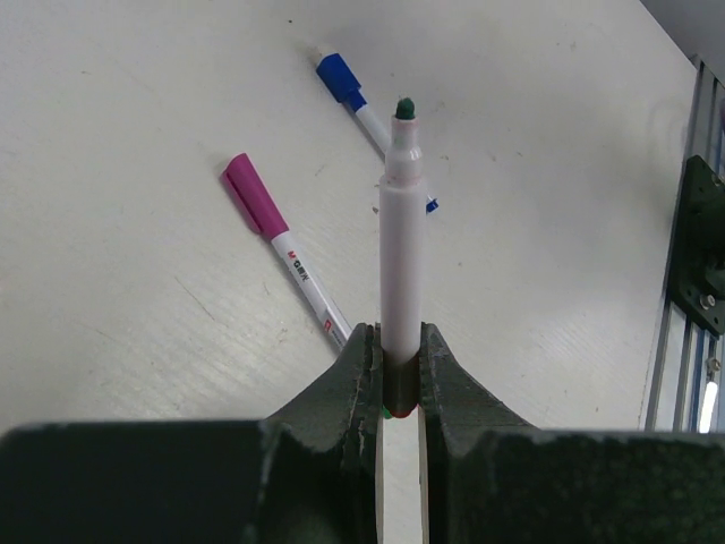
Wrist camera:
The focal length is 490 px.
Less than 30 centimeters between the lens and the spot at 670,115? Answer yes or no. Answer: No
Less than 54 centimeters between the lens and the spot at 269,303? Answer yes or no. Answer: Yes
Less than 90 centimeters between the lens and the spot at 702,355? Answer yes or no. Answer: Yes
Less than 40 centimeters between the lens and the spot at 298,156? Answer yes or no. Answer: Yes
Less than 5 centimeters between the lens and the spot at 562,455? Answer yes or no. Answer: Yes
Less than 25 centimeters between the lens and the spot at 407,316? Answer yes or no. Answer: Yes
